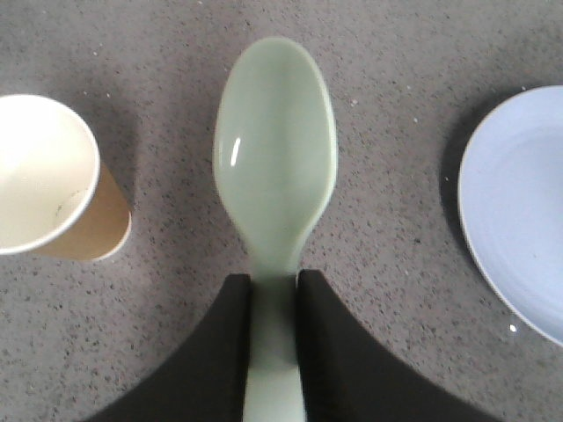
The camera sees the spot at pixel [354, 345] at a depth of 0.08 m.
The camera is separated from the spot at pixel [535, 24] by 0.44 m.
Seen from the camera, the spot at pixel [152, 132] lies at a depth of 0.38 m.
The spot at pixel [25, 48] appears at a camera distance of 0.40 m.
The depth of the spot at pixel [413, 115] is 0.40 m.
